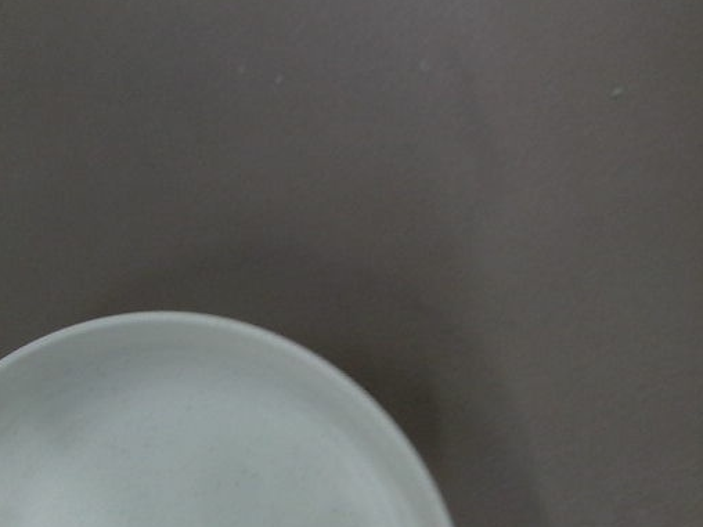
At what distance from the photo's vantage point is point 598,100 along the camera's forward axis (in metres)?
0.226

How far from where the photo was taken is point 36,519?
8.65 inches

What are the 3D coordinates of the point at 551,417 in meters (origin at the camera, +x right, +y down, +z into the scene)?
(0.068, 0.053, 0.220)

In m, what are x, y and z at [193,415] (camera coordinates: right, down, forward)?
(-0.055, 0.053, 0.220)

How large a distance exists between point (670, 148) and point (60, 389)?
0.224m

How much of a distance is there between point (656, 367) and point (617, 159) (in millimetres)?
72

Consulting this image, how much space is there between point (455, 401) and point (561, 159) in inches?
3.61

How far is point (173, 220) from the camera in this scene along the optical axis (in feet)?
0.759

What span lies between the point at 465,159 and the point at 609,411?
99mm

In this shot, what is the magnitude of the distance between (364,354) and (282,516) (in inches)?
2.44

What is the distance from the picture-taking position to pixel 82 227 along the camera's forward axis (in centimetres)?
23.3

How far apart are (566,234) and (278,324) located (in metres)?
0.105

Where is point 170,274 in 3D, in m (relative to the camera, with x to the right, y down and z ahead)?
(-0.065, 0.004, 0.230)

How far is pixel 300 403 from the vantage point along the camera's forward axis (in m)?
0.214

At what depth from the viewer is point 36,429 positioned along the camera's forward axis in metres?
0.215

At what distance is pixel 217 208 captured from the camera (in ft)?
0.757

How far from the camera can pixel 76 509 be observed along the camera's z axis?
0.724 ft

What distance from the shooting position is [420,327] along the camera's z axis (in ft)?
0.734
